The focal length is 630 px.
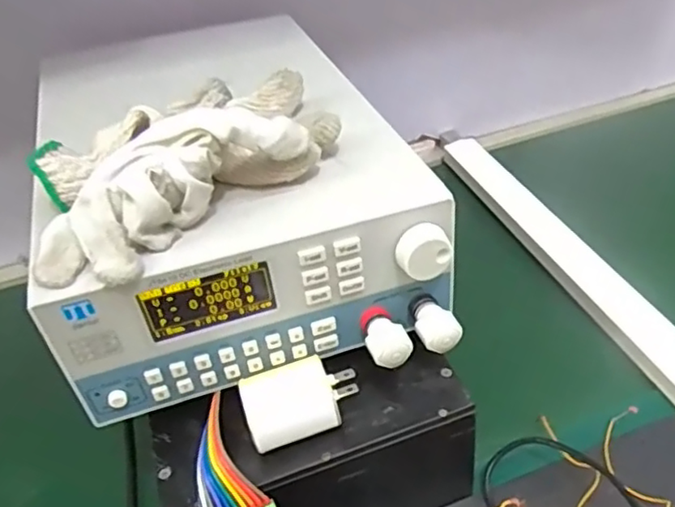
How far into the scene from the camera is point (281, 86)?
0.415 metres

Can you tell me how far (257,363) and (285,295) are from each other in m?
0.046

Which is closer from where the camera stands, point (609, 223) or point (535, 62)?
point (535, 62)

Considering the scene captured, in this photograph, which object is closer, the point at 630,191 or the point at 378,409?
the point at 378,409

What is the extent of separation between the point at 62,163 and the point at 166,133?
5.3 cm

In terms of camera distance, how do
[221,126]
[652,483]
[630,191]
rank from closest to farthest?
[221,126] → [652,483] → [630,191]

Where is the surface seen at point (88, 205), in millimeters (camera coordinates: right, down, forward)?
(-117, -21, 314)

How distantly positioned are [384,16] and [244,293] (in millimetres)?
579

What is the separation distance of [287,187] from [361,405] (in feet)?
0.427

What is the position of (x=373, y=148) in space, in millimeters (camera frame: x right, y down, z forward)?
(23, -62, 389)

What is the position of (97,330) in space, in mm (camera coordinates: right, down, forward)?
(-116, 39, 317)

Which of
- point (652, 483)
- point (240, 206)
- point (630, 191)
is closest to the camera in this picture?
point (240, 206)

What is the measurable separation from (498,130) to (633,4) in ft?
0.701

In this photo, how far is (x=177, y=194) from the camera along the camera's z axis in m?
0.319

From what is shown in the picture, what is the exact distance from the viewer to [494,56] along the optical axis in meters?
0.788

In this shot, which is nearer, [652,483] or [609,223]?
[652,483]

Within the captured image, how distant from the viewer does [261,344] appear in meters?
0.351

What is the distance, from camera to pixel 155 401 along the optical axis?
1.134 feet

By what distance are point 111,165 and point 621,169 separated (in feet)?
2.526

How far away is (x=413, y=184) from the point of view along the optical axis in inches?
13.90

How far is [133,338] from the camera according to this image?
326 millimetres

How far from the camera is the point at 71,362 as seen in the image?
31.8cm

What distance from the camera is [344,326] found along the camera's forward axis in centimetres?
36.1
